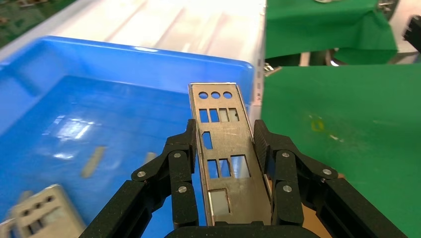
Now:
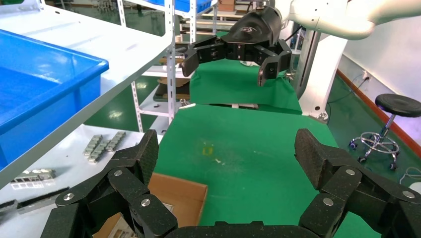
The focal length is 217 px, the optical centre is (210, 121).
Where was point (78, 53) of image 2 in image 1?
[216, 59]
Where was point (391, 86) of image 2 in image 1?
out of view
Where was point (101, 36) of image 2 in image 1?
[186, 12]
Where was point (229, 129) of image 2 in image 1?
[333, 95]
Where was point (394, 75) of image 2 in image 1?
out of view
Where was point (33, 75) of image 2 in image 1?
[164, 90]
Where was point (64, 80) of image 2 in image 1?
hidden
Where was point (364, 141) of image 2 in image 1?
out of view
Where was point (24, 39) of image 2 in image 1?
[157, 54]
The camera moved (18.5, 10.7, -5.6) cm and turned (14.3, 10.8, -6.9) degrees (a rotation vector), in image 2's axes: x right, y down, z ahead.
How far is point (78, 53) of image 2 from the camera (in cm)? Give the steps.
Same point in image 1: (216, 59)
Lens distortion: small
With the camera's turn undone = (216, 59) rotated by (-14.3, -10.8, 6.9) degrees = (179, 113)
Disparity in x = 179 − 78 = 101 px
Pixels from centre = 179 − 210 = -31 px
Depth = (focal length × move right − pixels from centre × move ahead) / disparity = (217 × 18.5 − (-31) × (-5.6)) / 101 = (4014.5 − 173.6) / 101 = 3840.9 / 101 = 38.0 cm
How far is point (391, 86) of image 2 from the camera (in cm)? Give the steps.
Same point in image 1: out of view, so can't triangulate
Depth ≈ 244.1 cm
